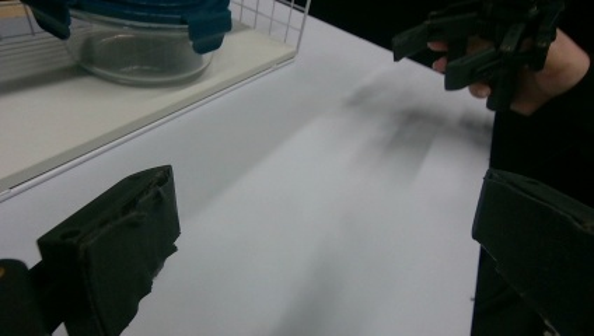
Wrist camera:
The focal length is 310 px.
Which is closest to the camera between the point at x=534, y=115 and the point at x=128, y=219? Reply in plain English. The point at x=128, y=219 sits closer.
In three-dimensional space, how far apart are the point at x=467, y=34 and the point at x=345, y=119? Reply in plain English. ~14cm
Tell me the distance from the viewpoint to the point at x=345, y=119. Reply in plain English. It's about 33cm away.
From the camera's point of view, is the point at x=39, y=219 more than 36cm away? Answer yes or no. No
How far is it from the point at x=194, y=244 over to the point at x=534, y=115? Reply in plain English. Looks like 36cm.
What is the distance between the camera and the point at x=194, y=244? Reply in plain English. 18cm, roughly.
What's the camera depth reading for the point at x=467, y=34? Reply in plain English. Around 30cm.
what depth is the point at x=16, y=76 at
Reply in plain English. Estimated at 23cm.
